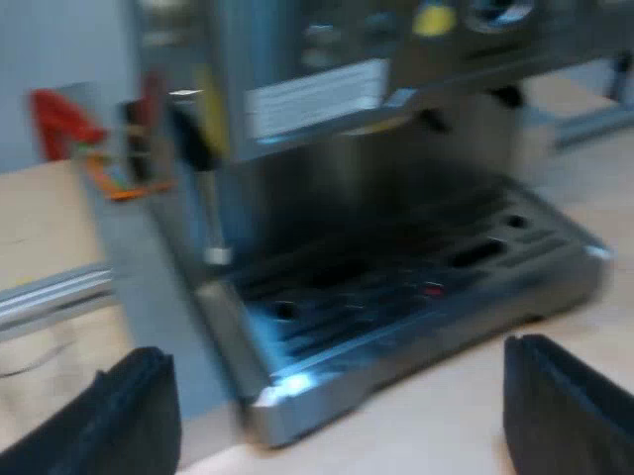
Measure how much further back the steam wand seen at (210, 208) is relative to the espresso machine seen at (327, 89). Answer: 13.8 cm
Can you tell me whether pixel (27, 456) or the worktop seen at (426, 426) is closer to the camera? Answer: Pixel (27, 456)
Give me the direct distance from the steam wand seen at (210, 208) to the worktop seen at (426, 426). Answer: 21.9 cm
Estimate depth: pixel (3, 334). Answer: 50.0 cm
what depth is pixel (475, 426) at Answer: 43.1 cm
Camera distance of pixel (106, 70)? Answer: 94.4 cm
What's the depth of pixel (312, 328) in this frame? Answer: 43.2 cm
